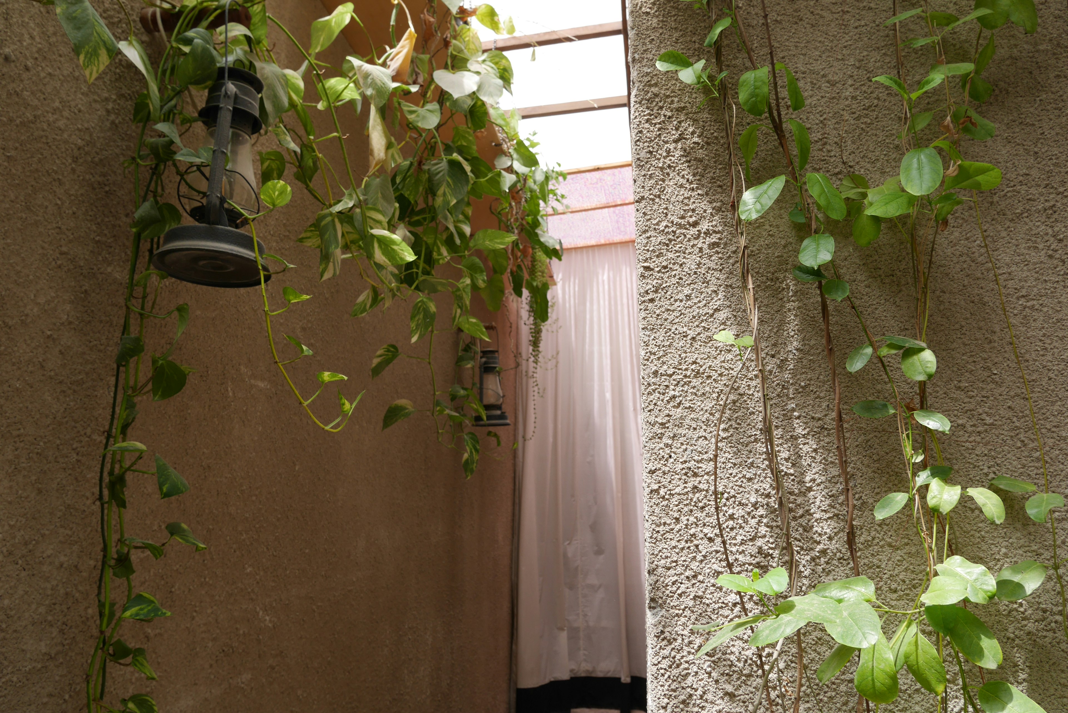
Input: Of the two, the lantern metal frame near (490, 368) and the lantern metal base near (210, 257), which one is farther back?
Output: the lantern metal frame
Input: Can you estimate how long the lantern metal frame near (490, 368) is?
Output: 305 mm
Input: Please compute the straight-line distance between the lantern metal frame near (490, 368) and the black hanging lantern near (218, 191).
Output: 1376 mm
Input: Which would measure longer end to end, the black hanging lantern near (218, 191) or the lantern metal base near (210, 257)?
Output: the black hanging lantern
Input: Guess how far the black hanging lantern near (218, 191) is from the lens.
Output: 900 mm
